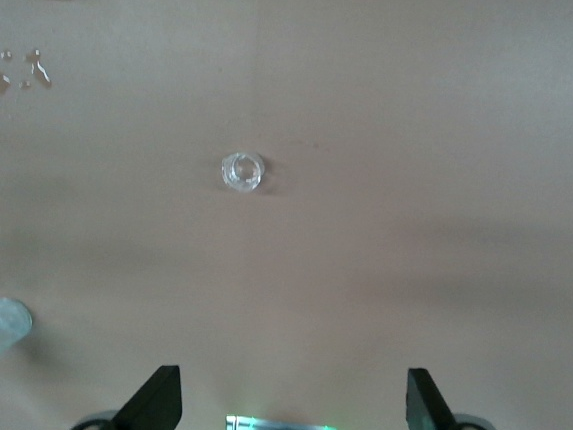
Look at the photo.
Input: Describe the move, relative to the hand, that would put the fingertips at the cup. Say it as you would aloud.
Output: ninety-eight millimetres to the left, then one hundred two millimetres up, then three hundred ninety-five millimetres forward
